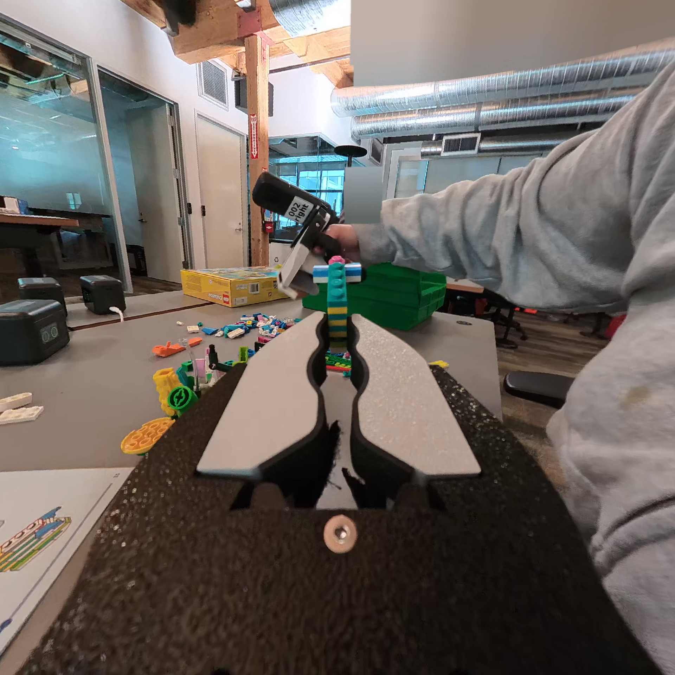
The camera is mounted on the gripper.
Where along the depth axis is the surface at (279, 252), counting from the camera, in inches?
187.0 in
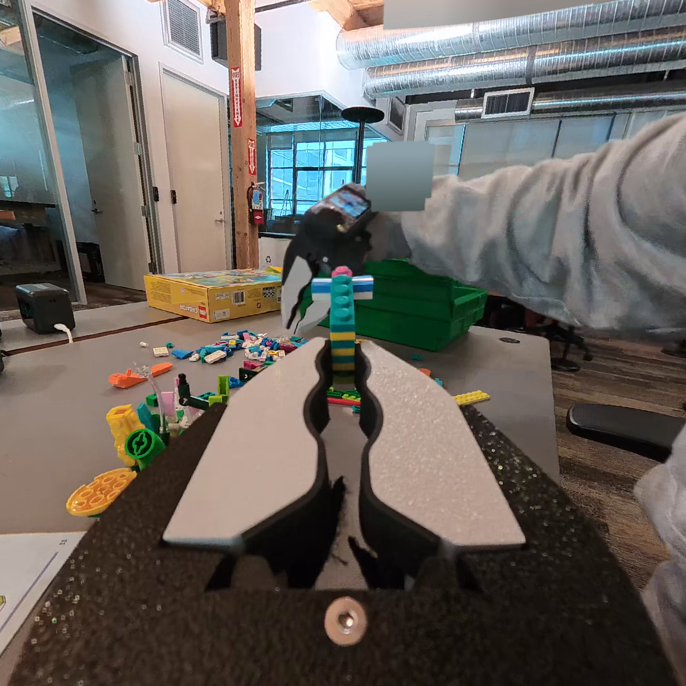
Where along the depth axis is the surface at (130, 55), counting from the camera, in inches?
152.9 in
